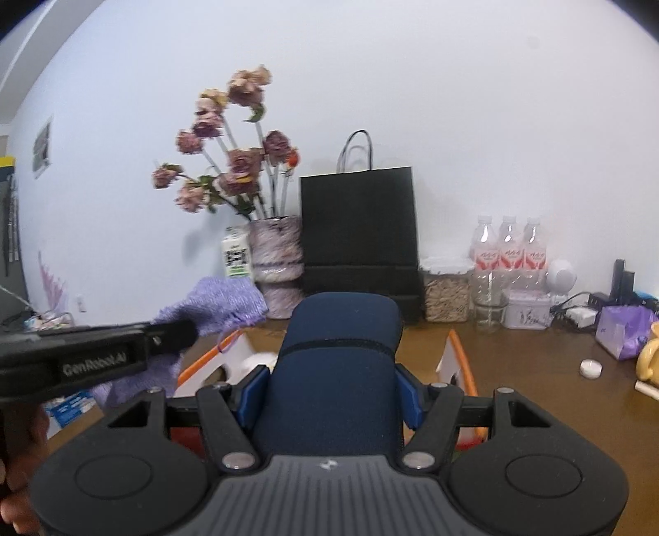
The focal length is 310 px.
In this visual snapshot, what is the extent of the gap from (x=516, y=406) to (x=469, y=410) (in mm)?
15

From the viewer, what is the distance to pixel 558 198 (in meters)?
0.549

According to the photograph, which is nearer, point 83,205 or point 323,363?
point 323,363

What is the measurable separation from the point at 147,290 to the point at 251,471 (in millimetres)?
1173

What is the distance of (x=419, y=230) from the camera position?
0.682 metres

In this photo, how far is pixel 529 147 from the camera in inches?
21.23

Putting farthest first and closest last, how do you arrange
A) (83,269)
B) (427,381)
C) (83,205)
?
1. (83,269)
2. (83,205)
3. (427,381)

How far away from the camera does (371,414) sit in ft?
0.348

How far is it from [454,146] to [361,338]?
2.116 feet

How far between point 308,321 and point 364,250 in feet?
1.615

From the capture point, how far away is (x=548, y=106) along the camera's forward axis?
485 mm

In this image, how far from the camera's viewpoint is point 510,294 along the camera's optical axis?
1.826 feet

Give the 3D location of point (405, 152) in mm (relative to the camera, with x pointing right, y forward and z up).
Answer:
(174, 637, 334)

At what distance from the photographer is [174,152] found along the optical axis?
81.7cm

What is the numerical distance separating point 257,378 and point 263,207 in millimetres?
593

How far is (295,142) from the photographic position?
704 mm

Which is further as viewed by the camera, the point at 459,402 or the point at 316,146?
the point at 316,146

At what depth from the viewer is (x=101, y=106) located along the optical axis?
857 mm

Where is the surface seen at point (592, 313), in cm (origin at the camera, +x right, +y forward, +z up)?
(57.9, 49.2, -3.5)

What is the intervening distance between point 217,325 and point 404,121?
0.653m

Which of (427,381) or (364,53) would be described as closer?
(427,381)

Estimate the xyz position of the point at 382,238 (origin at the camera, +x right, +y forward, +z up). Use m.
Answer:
(0.104, 0.604, 0.119)

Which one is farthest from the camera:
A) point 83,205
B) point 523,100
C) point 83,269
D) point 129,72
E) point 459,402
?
point 83,269
